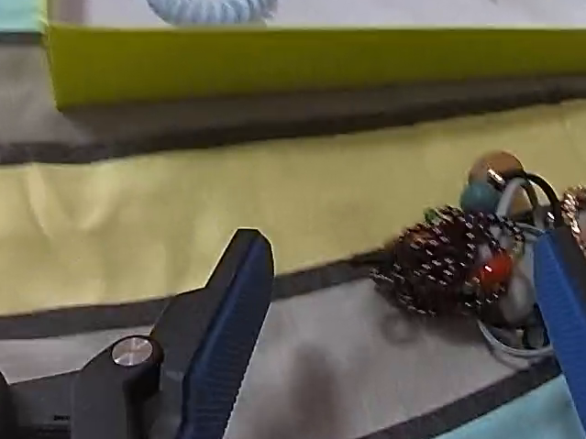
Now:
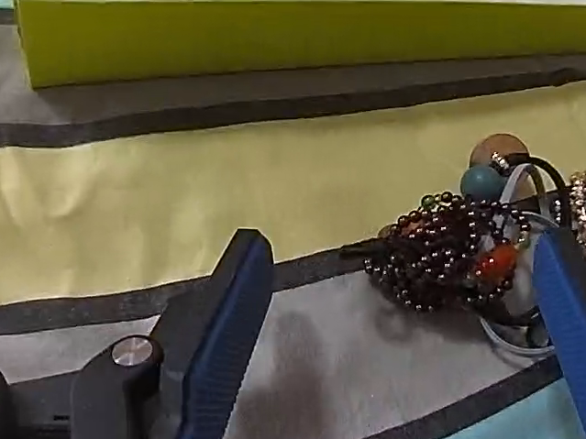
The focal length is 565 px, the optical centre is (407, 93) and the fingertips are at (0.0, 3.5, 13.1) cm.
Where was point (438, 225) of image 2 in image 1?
[440, 237]
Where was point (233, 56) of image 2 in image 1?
[245, 79]
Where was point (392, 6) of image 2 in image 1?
[396, 35]
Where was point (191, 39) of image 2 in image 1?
[206, 63]
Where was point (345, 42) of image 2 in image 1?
[351, 67]
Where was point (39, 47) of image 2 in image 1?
[64, 69]
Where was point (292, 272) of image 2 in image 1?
[303, 280]
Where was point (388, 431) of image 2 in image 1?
[394, 426]
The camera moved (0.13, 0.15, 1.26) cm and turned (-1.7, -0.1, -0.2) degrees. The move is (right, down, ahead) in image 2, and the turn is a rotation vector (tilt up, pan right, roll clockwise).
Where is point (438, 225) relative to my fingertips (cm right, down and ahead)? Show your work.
In image 1: (440, 237)
Lens distortion: small
Without the rotation = (440, 237) rotated by (1.7, 0.1, 0.2) degrees = (440, 219)
Shift in y = 219 - 225 = -6 px, too small to triangulate
Depth by eye ≈ 14.5 cm
Right of the camera = (x - centre x) × depth / focal length = (438 - 407) × 14.5 / 565 = 0.8 cm
Down from the camera = (y - centre y) × depth / focal length = (225 - 93) × 14.5 / 565 = 3.4 cm
Offset = (right, down, depth) - fingertips = (0.8, 3.4, 14.5) - (0.0, 3.5, 13.1) = (0.8, -0.1, 1.4) cm
Is that point where the fingertips would close? maybe
